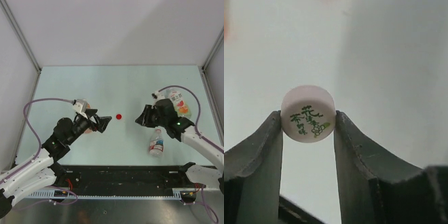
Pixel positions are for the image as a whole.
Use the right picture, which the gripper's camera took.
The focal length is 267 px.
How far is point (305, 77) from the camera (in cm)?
32.1
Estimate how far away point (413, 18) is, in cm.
24.8
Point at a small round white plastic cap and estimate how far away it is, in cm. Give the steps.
Position in the image: (308, 113)
Edge pixels: (308, 85), (308, 142)
Apparent size = 142 − 85 = 57 px
Actual size ≈ 3.1 cm
Distance from the camera = focal length × actual size / apparent size = 267 × 3.1 / 57 = 14.5 cm
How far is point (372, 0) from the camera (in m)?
0.269
